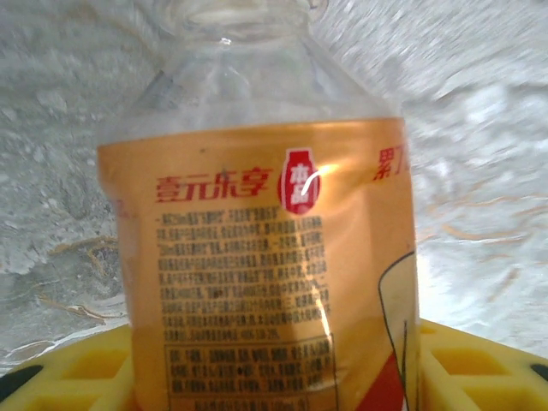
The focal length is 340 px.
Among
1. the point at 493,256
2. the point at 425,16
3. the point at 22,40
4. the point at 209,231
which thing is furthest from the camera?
the point at 493,256

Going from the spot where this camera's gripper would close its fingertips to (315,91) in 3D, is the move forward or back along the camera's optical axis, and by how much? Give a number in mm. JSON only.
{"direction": "forward", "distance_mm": 52}

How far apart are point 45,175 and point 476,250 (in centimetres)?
19.5

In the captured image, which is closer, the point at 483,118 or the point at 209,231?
the point at 209,231

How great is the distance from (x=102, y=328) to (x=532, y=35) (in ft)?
0.770

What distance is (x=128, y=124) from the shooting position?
129mm

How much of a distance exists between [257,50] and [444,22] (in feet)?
0.283

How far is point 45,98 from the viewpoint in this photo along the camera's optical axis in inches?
4.87

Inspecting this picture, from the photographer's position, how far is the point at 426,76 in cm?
15.1

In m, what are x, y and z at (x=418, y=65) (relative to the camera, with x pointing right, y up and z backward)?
(0.063, 0.063, -0.149)

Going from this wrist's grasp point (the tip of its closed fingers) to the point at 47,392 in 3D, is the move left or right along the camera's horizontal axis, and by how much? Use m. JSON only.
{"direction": "left", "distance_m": 0.042}

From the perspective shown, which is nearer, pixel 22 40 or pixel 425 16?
pixel 22 40

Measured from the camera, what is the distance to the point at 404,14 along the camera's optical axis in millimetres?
145

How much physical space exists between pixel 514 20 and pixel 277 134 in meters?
0.170

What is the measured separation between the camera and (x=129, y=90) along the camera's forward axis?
129 millimetres

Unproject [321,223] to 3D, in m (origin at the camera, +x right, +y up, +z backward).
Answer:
(0.007, -0.003, -0.054)

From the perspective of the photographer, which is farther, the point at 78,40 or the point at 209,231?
the point at 78,40

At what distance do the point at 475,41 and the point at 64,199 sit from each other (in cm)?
19.0

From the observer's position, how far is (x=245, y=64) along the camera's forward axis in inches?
5.42

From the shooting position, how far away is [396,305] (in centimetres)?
6.2

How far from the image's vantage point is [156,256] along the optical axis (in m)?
0.050

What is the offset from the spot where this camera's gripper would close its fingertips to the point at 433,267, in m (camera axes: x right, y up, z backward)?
(0.075, 0.005, -0.071)

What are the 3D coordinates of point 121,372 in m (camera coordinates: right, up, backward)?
(-0.029, -0.031, -0.062)

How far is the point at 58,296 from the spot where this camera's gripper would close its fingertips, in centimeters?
9.8

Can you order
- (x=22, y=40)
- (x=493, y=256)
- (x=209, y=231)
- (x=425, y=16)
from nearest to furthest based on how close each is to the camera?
(x=209, y=231)
(x=22, y=40)
(x=425, y=16)
(x=493, y=256)

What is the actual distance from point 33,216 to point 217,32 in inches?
3.98

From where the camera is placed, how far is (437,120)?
6.07 inches
